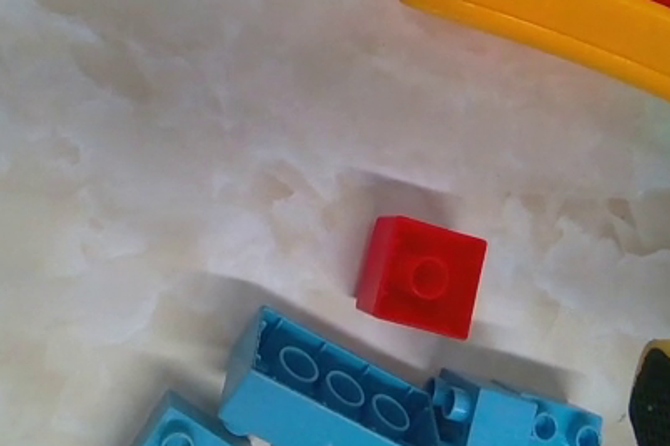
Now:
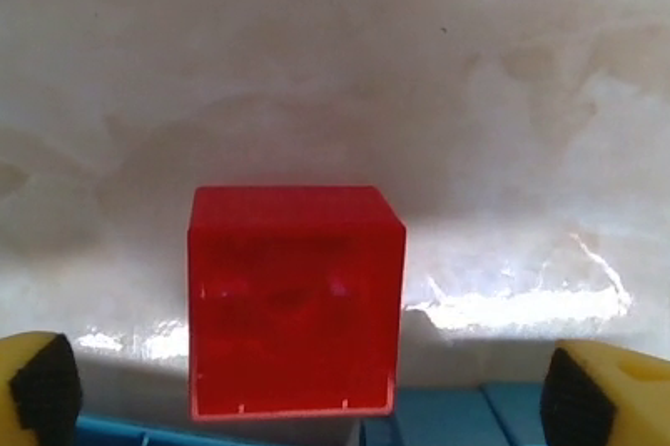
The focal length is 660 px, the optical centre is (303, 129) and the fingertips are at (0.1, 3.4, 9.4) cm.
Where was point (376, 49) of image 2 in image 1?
[466, 177]
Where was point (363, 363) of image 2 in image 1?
[456, 313]
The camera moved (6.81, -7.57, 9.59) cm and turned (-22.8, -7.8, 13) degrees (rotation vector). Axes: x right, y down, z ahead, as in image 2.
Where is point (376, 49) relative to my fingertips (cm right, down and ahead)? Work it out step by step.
Same point in image 1: (466, 177)
Lens distortion: small
With the camera's turn undone = (466, 177) rotated by (22.8, 7.8, -13) degrees = (555, -151)
Parallax in y = -151 - 49 = -200 px
Pixels from centre = -151 - 129 = -280 px
Depth = (focal length × move down - pixels from centre × move ahead) / parallax = (660 × (-7.57) - (-280) × 9.59) / (-200) = (-4996.2 - (-2685.2)) / (-200) = -2311 / (-200) = 11.6 cm
Right of the camera = (x - centre x) × depth / focal length = (376 - 303) × 11.6 / 660 = 1.3 cm
Down from the camera = (y - centre y) × depth / focal length = (49 - 129) × 11.6 / 660 = -1.4 cm
Offset = (right, down, depth) - fingertips = (1.3, -1.4, 11.6) - (0.1, 3.4, 9.4) = (1.2, -4.8, 2.2) cm
Between the fingers? no
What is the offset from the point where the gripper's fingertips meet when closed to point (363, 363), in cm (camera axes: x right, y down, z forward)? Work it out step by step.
Same point in image 1: (456, 313)
Lens distortion: small
With the camera's turn undone = (456, 313) rotated by (22.8, 7.8, -13) degrees = (559, -1)
Parallax in y = -1 - 363 = -364 px
Pixels from centre = -1 - 129 = -130 px
Depth = (focal length × move down - pixels from centre × move ahead) / parallax = (660 × (-7.57) - (-130) × 9.59) / (-364) = (-4996.2 - (-1246.7)) / (-364) = -3749.5 / (-364) = 10.3 cm
Right of the camera = (x - centre x) × depth / focal length = (363 - 303) × 10.3 / 660 = 0.9 cm
Down from the camera = (y - centre y) × depth / focal length = (363 - 129) × 10.3 / 660 = 3.7 cm
Offset = (right, down, depth) - fingertips = (0.9, 3.7, 10.3) - (0.1, 3.4, 9.4) = (0.8, 0.3, 0.9) cm
Between the fingers? maybe
